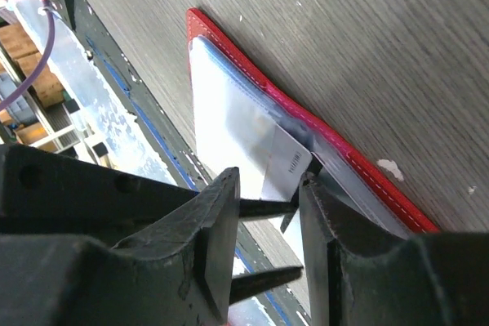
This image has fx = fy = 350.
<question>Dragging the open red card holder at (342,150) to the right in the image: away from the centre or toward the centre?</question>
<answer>away from the centre</answer>
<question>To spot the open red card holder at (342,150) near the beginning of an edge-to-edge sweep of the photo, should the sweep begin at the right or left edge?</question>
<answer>right</answer>
